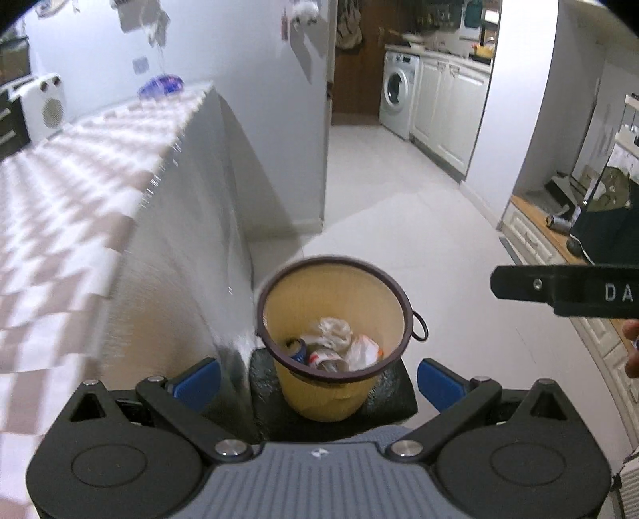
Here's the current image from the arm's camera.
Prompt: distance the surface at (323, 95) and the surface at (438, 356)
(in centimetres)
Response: 103 cm.

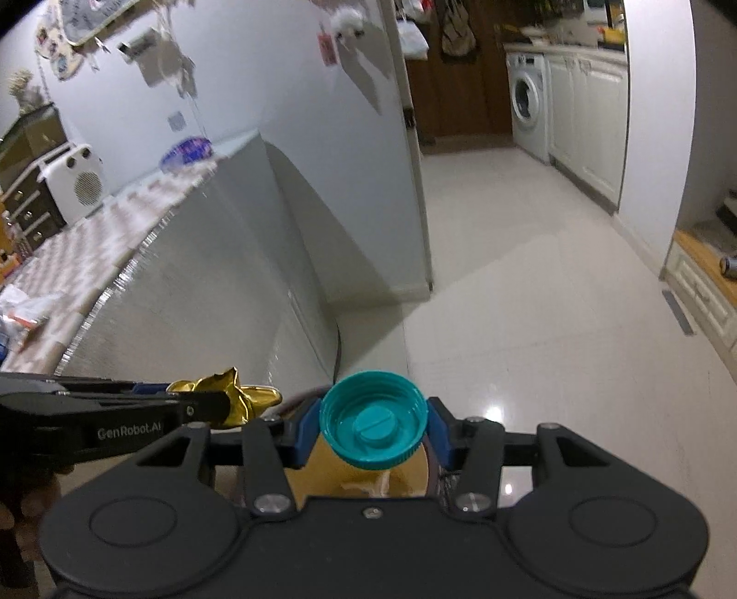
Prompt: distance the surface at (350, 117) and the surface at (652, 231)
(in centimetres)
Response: 132 cm.

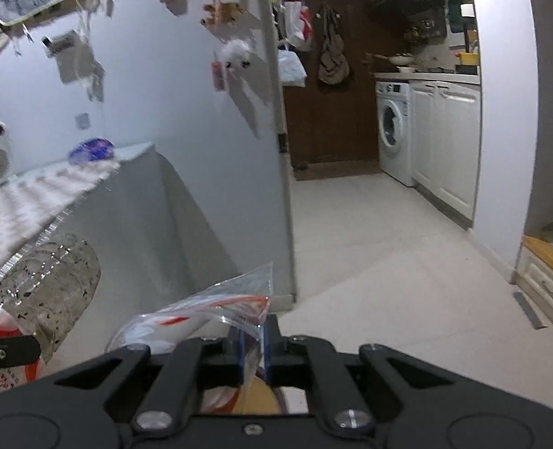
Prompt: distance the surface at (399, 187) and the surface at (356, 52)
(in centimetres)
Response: 137 cm.

